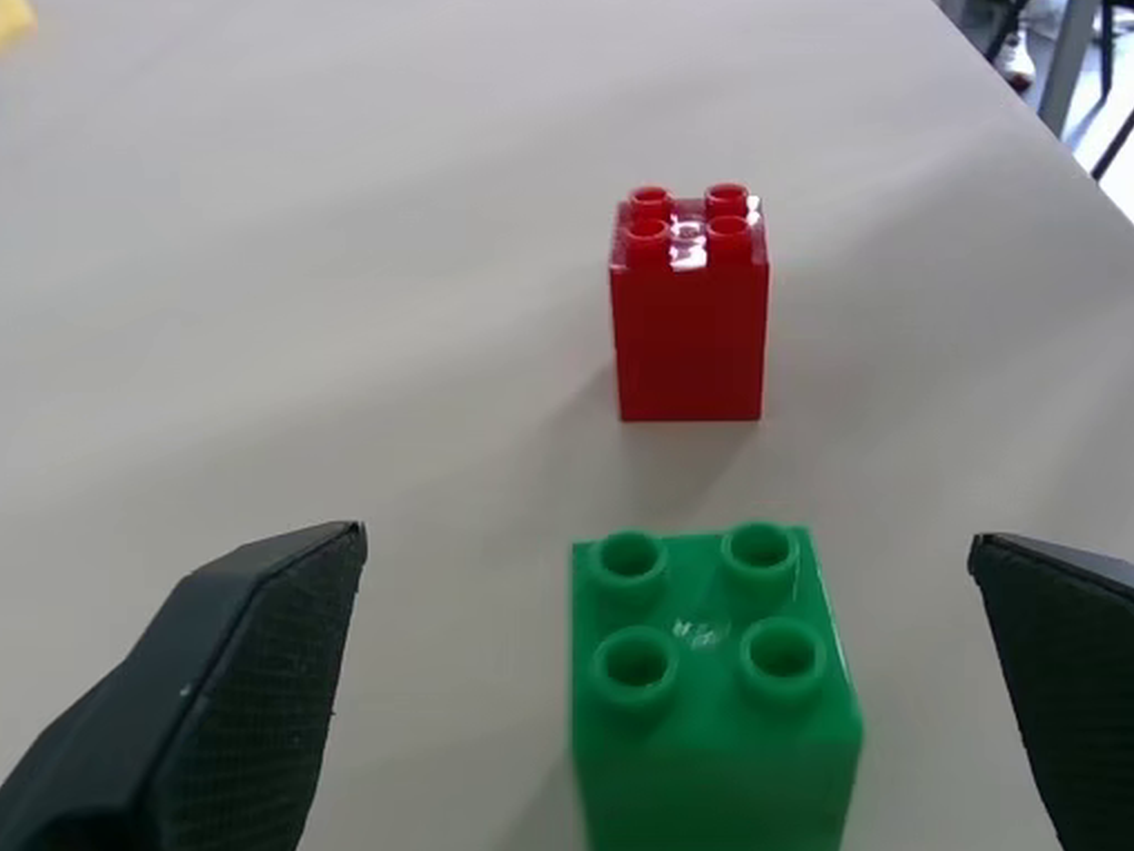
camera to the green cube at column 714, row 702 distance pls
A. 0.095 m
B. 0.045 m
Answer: A
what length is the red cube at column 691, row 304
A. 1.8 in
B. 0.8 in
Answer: A
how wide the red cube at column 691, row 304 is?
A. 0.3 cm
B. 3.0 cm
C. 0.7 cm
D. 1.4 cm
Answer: B
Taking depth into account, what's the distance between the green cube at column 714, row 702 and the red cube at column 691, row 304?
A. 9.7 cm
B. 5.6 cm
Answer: A
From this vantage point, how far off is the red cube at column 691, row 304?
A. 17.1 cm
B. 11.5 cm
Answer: A
